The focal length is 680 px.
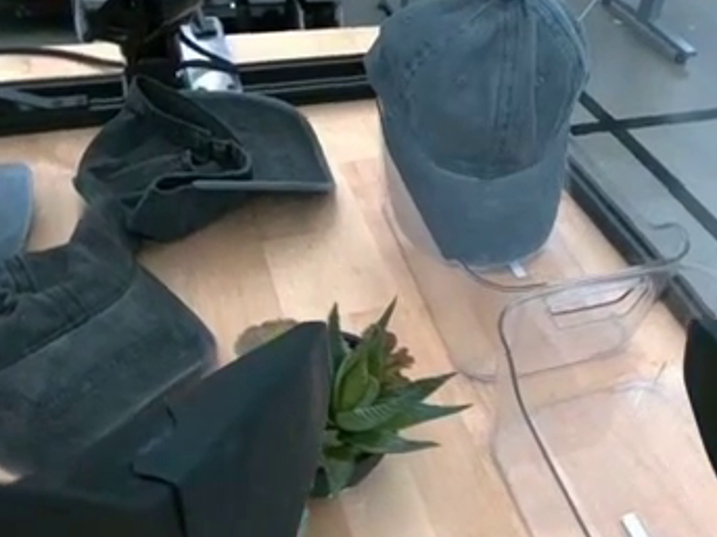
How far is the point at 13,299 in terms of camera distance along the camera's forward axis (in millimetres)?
478

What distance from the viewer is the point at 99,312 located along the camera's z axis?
0.471 m

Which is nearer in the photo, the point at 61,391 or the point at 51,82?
the point at 61,391

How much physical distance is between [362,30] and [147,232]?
475mm

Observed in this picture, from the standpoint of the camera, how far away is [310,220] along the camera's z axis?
0.610m

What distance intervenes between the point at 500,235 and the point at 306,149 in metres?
0.250

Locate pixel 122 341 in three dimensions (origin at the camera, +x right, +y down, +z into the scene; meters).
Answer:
(-0.150, 0.046, 0.456)

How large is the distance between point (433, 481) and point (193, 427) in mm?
379

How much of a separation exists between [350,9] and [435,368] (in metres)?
2.793

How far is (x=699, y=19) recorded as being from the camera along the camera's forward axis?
3.209 meters

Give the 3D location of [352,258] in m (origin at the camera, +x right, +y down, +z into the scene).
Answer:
(-0.003, -0.009, 0.574)

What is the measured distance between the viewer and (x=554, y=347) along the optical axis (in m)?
0.508

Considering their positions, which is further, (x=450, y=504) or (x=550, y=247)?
(x=550, y=247)

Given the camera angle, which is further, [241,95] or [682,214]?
[682,214]

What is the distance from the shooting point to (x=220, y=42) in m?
0.803

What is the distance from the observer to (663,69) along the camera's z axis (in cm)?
279.8

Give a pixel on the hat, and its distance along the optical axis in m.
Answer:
(477, 115), 0.424 m

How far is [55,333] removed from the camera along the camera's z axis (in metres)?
0.453
